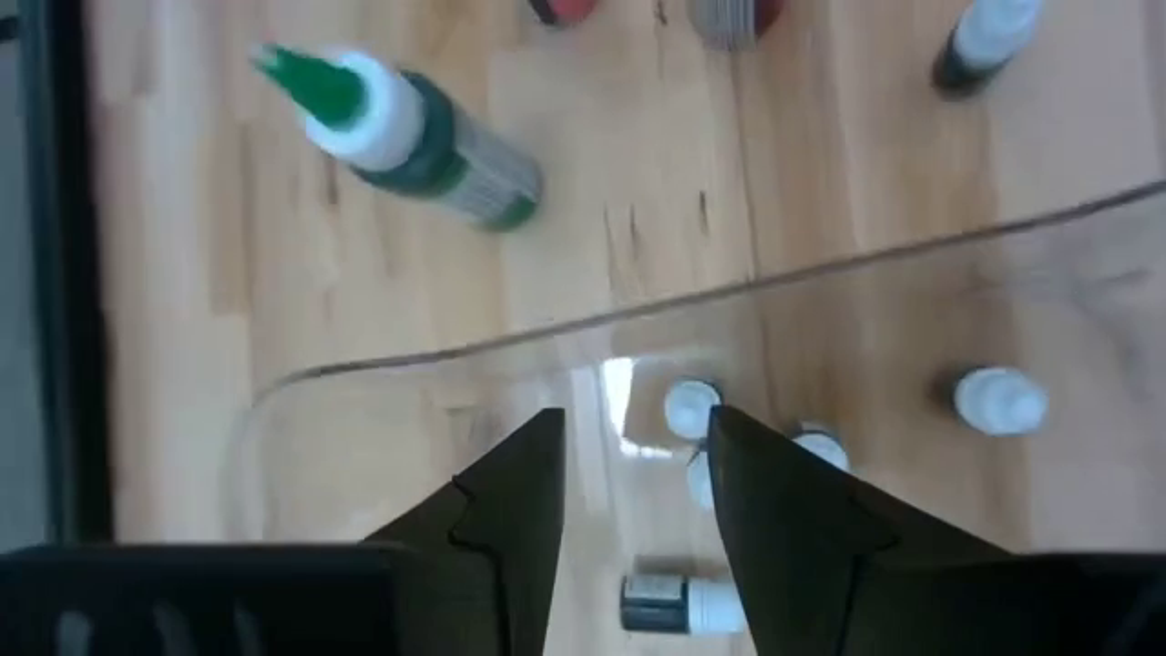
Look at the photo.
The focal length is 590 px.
<question>How wide must the gripper open to fit around the small bottle @ (387, 121)? Roughly is fine.</question>
<answer>3 centimeters.</answer>
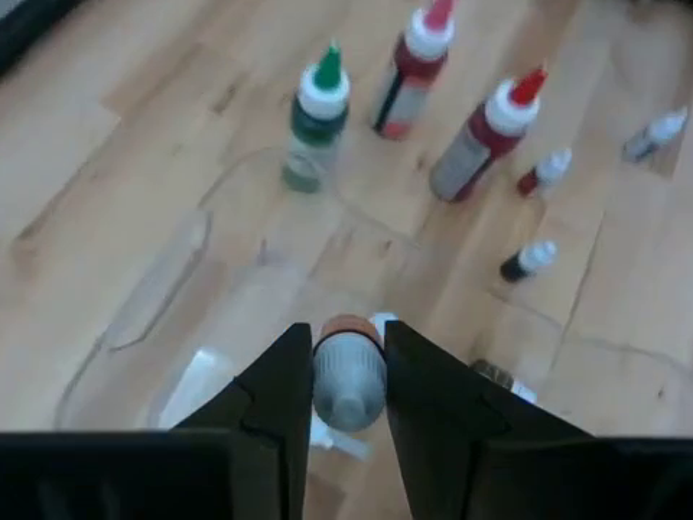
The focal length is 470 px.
<question>How wide must the gripper open to fit around the green bottle @ (321, 103)? Roughly is fine.</question>
<answer>3 centimeters.</answer>
